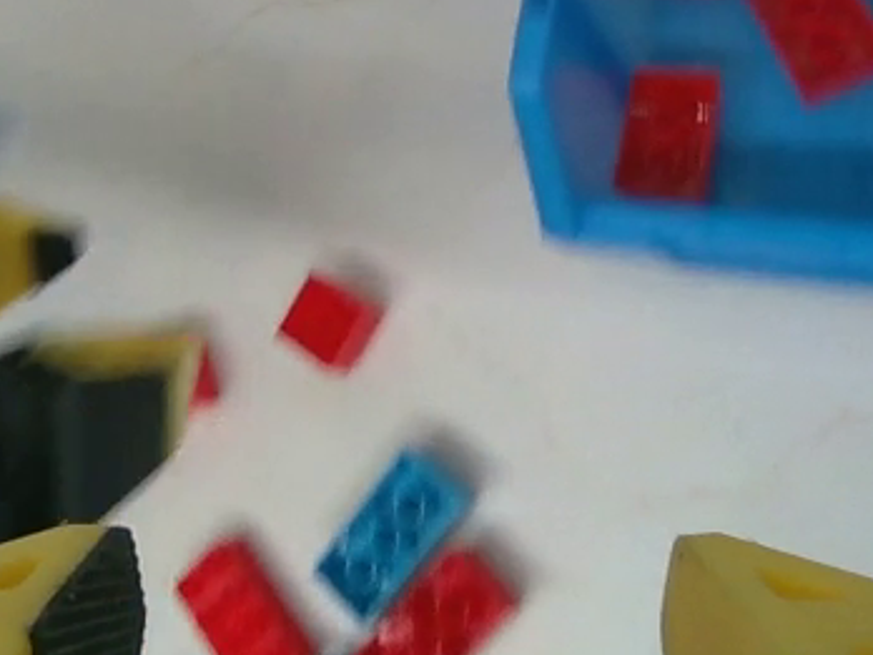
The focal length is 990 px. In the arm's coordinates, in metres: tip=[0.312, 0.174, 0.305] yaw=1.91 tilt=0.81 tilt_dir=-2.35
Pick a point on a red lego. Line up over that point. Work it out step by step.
Red lego: at (831, 46)
Going straight down, the gripper lands at: (731, 497)
Offset right in the picture ≈ 0.047 m
Offset up in the picture ≈ 0.157 m
Picture right, in the arm's axes = (cos(yaw), sin(yaw)) = (cos(1.91), sin(1.91)) = (-0.333, 0.943)
Picture up, in the arm's axes = (-sin(yaw), cos(yaw)) = (-0.943, -0.333)
Move = offset right * picture right + offset up * picture up = 0.047 * (-0.333, 0.943) + 0.157 * (-0.943, -0.333) = (-0.164, -0.008) m
Target = tip + move = (0.312, 0.174) + (-0.164, -0.008) = (0.148, 0.166) m
Distance to move = sqrt((-0.164)^2 + (-0.008)^2) = 0.164 m
Lined up before the move (within 0.02 m)? 0.164 >= 0.02, so no
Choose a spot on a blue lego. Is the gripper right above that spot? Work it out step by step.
Blue lego: at (420, 503)
Going straight down, the gripper lands at: (731, 497)
Offset right in the picture ≈ -0.114 m
Offset up in the picture ≈ -0.004 m
Picture right, in the arm's axes = (cos(yaw), sin(yaw)) = (cos(1.91), sin(1.91)) = (-0.333, 0.943)
Picture up, in the arm's axes = (-sin(yaw), cos(yaw)) = (-0.943, -0.333)
Move = offset right * picture right + offset up * picture up = -0.114 * (-0.333, 0.943) + (-0.004) * (-0.943, -0.333) = (0.042, -0.106) m
Target = tip + move = (0.312, 0.174) + (0.042, -0.106) = (0.354, 0.068) m
Distance to move = sqrt(0.042^2 + (-0.106)^2) = 0.114 m
Lined up (within 0.02 m)? 0.114 >= 0.02, so no
